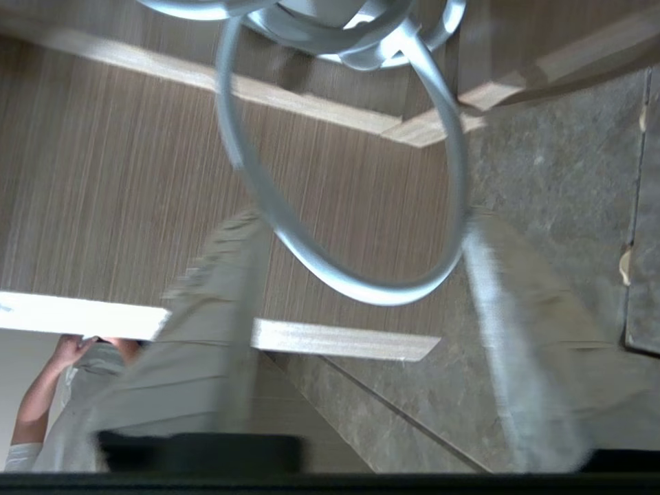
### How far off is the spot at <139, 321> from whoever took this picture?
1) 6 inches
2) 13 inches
1

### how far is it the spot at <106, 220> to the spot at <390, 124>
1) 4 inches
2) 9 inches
1

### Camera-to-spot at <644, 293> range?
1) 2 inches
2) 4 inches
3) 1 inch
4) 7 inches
4

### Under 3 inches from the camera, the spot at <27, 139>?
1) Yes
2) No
2

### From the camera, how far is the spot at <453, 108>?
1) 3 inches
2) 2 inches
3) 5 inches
3

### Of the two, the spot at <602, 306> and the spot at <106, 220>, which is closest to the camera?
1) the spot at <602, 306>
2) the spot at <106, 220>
2

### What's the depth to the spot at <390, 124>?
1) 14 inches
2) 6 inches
2

